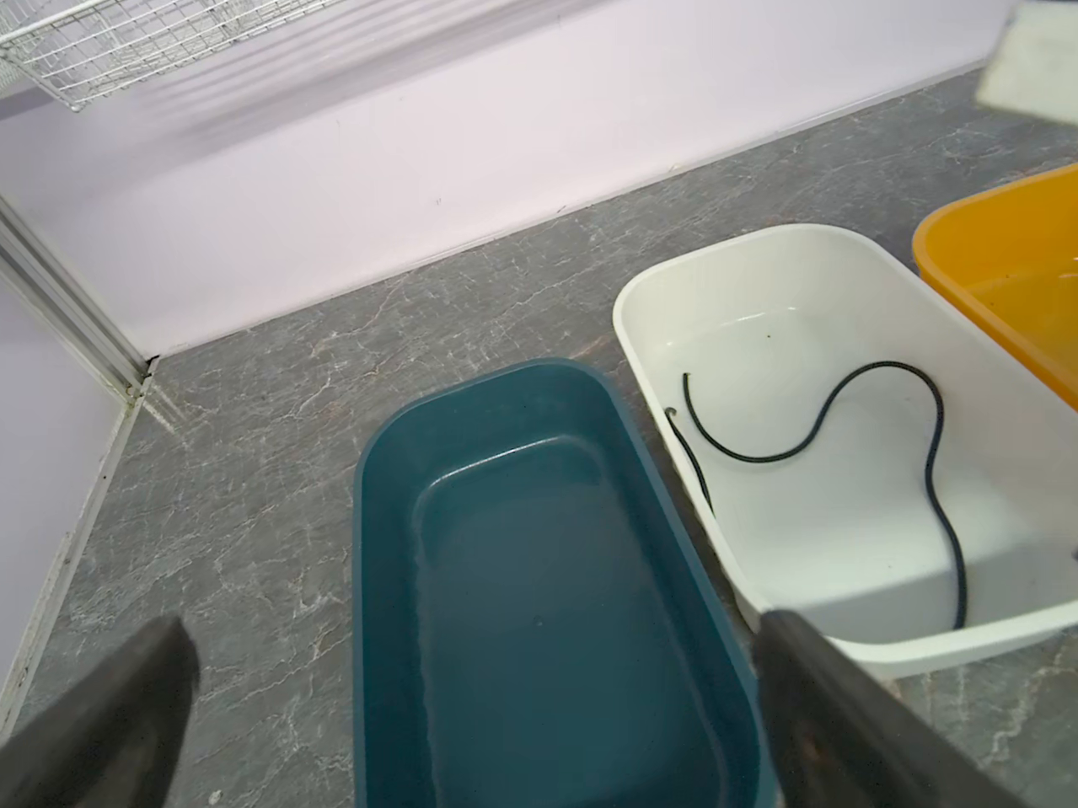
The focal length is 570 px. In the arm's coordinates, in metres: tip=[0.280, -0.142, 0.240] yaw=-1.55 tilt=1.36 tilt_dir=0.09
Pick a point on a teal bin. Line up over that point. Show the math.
Teal bin: pixel (378, 530)
Where the gripper would land: below the picture
Error right in the picture ≈ -0.101 m
Error up in the picture ≈ 0.150 m
Picture right, in the arm's axes = (cos(yaw), sin(yaw)) = (cos(-1.55), sin(-1.55)) = (0.021, -1.000)
Picture up, in the arm's axes = (-sin(yaw), cos(yaw)) = (1.000, 0.021)
Move = error right * picture right + error up * picture up = -0.101 * (0.021, -1.000) + 0.150 * (1.000, 0.021) = (0.148, 0.104) m
Target = tip + move = (0.280, -0.142) + (0.148, 0.104) = (0.428, -0.038) m
Distance to move = sqrt(0.148^2 + 0.104^2) = 0.181 m
Lined up to begin with (within 0.02 m)? 0.181 >= 0.02, so no
